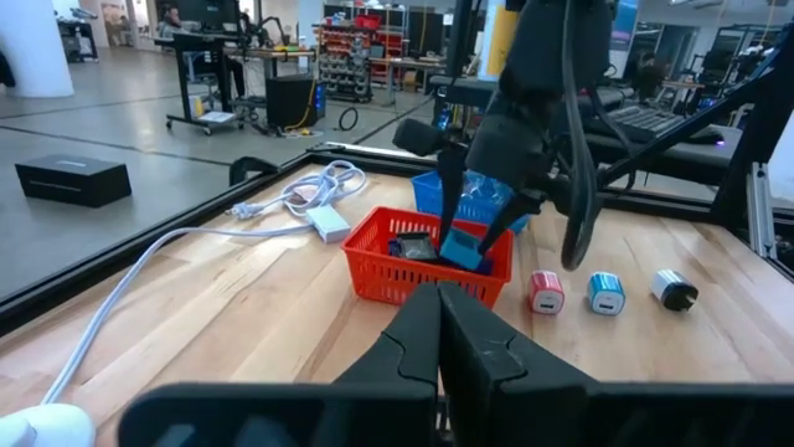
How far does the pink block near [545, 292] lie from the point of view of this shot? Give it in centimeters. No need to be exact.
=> 38 cm, roughly.
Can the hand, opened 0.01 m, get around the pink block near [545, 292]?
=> no
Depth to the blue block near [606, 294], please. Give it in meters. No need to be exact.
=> I'd say 0.39 m.
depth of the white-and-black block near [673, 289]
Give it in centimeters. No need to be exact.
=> Its depth is about 41 cm.
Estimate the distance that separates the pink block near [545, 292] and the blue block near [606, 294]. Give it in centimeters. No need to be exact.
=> Roughly 6 cm.
